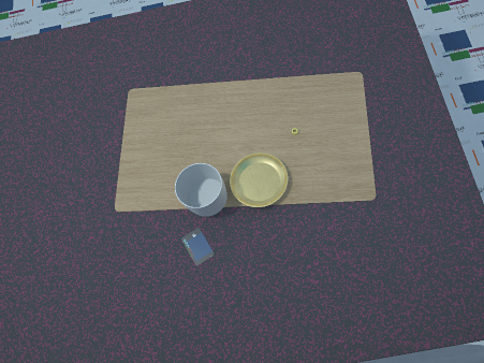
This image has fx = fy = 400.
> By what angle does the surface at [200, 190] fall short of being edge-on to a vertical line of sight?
90°
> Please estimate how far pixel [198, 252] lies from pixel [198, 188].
6.8 inches
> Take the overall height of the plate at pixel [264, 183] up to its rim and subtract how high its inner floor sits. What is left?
0.6 inches
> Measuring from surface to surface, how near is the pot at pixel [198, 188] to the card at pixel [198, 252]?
1.2 inches
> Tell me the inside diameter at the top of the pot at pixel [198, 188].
4.5 inches
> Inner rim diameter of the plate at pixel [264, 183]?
5.8 inches
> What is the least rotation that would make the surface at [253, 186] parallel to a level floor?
0°
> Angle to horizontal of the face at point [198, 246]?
0°
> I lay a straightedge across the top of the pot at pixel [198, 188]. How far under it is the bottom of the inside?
3.4 inches
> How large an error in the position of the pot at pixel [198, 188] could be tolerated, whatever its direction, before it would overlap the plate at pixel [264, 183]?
0.5 inches
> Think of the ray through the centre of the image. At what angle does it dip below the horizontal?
66°
